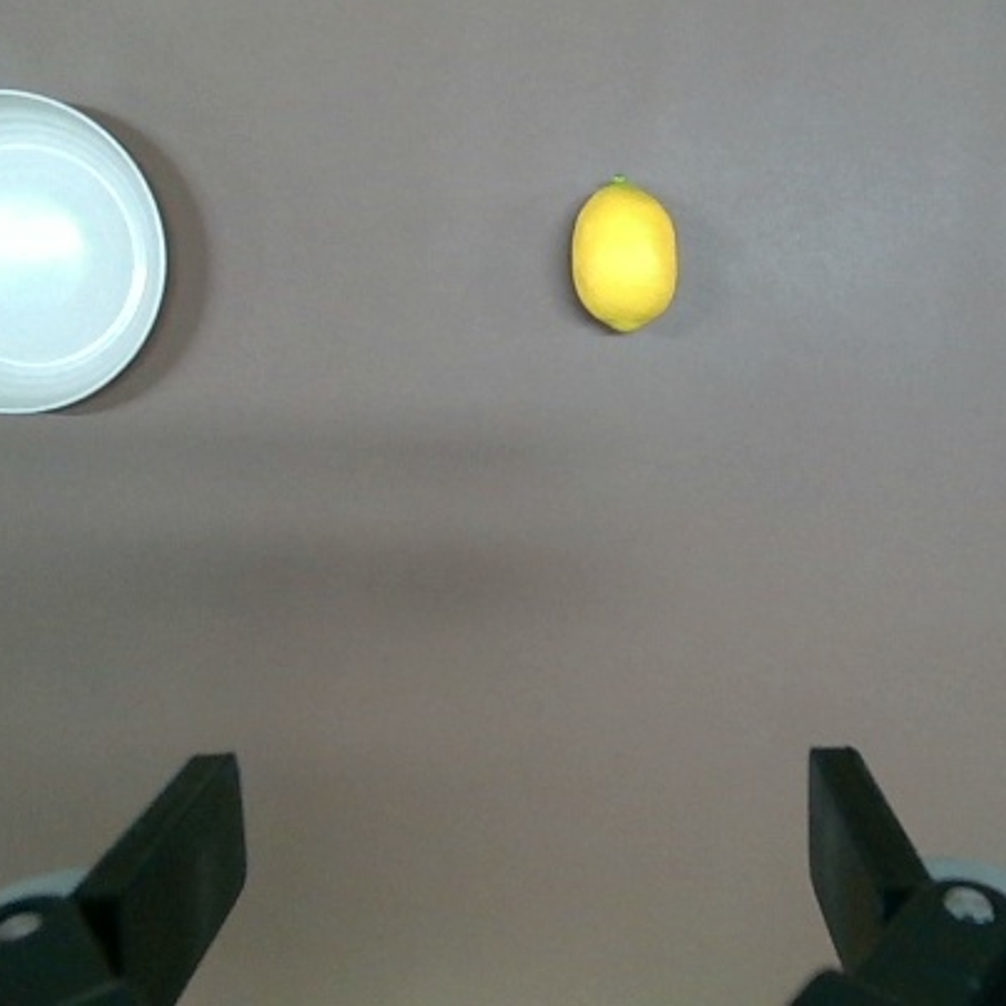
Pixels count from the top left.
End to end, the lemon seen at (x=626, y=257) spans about 89 mm.
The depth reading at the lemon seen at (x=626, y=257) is 552 mm.
